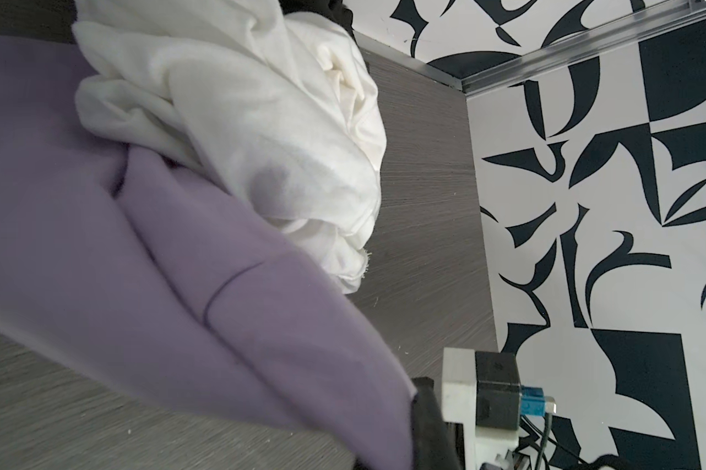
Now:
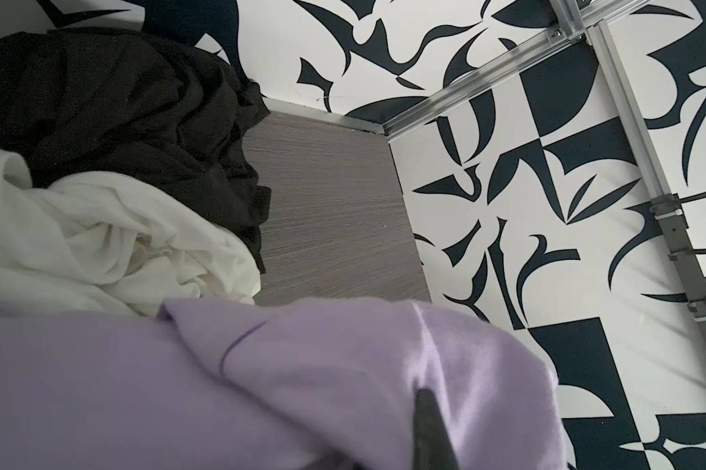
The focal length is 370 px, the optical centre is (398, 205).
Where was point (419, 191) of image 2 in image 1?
[491, 160]
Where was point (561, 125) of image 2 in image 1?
[681, 111]
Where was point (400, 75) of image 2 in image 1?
[502, 25]
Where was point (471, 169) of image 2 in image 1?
[556, 146]
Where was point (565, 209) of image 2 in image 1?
[664, 209]
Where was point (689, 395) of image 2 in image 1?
out of view
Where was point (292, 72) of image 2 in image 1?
[389, 3]
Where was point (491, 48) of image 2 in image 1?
[615, 7]
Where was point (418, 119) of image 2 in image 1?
[503, 80]
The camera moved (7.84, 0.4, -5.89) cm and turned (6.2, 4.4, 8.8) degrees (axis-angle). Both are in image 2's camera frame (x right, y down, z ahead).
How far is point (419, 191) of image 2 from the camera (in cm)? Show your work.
In image 1: (491, 160)
Lens distortion: small
Without the rotation = (491, 160) rotated by (-6.2, -4.4, -8.8) degrees = (456, 189)
Parallax in x = 456 - 419 = 37 px
Pixels from centre = 456 - 398 = 58 px
Depth = (focal length * move right - pixels from centre * move ahead) / parallax = (370 * 7.84 - 58 * (-5.89)) / 37 = (2900.8 - (-341.62)) / 37 = 3242.42 / 37 = 87.6 cm
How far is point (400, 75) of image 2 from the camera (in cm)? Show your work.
In image 1: (502, 25)
Lens distortion: small, but non-square pixels can throw off triangulation
Estimated depth: about 69.0 cm
